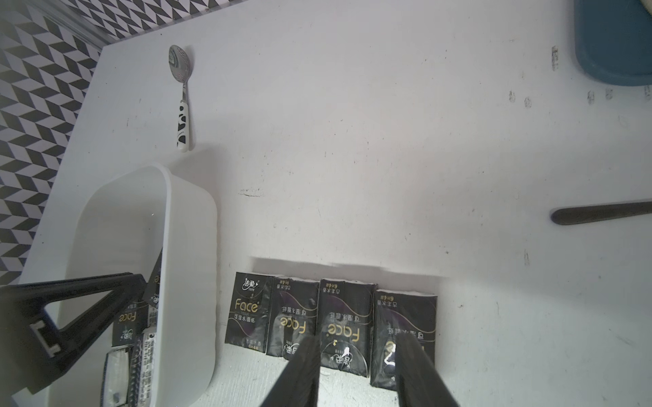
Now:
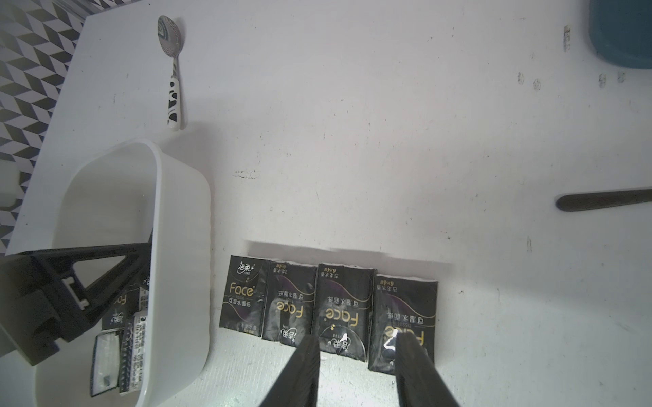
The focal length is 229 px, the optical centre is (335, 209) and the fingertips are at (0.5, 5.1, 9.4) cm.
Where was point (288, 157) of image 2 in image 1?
[291, 175]
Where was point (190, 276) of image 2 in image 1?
[197, 292]
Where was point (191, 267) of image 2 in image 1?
[198, 283]
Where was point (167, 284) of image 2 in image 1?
[175, 300]
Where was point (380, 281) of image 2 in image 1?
[380, 296]
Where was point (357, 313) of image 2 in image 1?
[359, 329]
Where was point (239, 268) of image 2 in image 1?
[244, 284]
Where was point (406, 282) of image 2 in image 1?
[406, 297]
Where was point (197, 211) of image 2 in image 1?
[204, 230]
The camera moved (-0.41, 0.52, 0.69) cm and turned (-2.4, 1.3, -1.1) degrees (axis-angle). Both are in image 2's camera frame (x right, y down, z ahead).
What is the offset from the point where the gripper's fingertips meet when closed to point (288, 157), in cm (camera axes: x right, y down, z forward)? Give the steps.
Same point in image 1: (291, 175)
Lens distortion: small
Corrected for the turn = (291, 175) rotated by (2.4, -1.3, 1.1) degrees = (286, 164)
Disparity in y = 164 - 157 = 7 px, too small to triangulate
Estimated depth ≈ 23.7 cm
Right of the camera ≈ -4.8 cm
Down from the camera ≈ -5.0 cm
Offset = (right, down, depth) - fingertips = (-4.8, -5.0, 23.7) - (0.5, 5.1, 9.4) = (-5.3, -10.1, 14.3) cm
Would the fingertips close on that exact spot? no
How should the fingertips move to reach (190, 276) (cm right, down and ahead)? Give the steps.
Same point in image 1: (197, 292)
Lens distortion: small
Corrected for the turn = (197, 292) rotated by (2.4, -1.3, 1.1) degrees = (190, 280)
Disparity in y = 280 - 276 = 4 px, too small to triangulate
Estimated depth ≈ 21.2 cm
Right of the camera ≈ -13.5 cm
Down from the camera ≈ 5.8 cm
Offset = (right, down, depth) - fingertips = (-13.5, 5.8, 21.2) - (0.5, 5.1, 9.4) = (-14.0, 0.7, 11.8) cm
Would the fingertips close on that exact spot? no
